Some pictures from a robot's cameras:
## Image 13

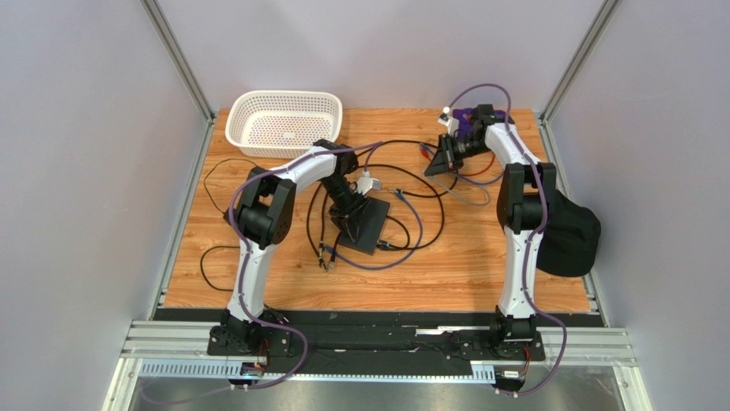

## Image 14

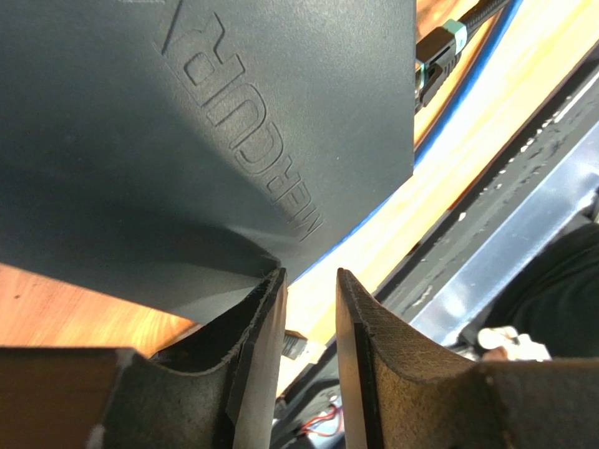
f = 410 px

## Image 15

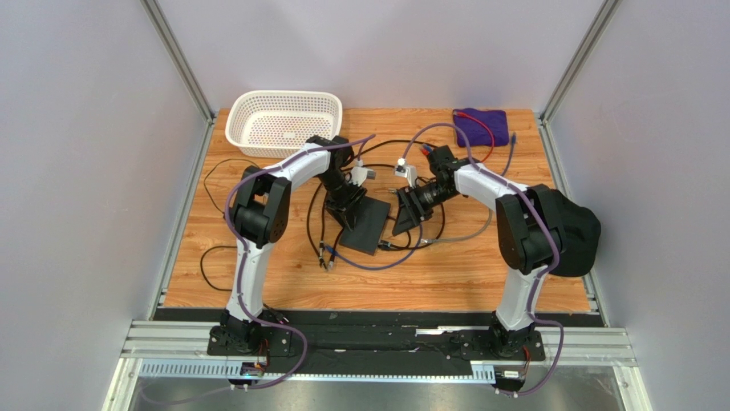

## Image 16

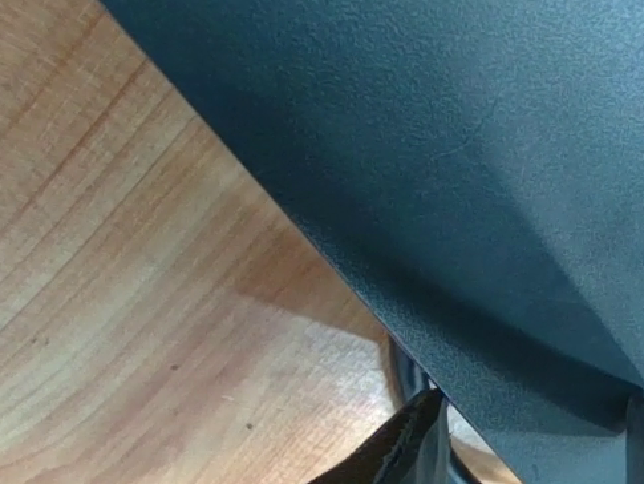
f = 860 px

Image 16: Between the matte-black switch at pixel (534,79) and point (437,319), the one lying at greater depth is point (437,319).
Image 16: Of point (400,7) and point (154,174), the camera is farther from point (154,174).
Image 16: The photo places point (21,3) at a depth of 10.1 centimeters.
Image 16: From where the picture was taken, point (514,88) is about 8.6 centimeters away.
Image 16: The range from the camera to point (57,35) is 10.4 centimeters.
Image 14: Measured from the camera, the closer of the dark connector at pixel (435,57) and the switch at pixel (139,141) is the switch.
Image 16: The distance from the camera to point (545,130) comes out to 9.1 centimeters.
